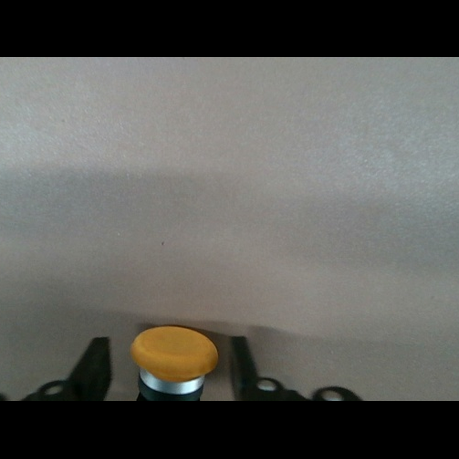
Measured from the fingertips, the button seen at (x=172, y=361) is twenty-four millimetres away.
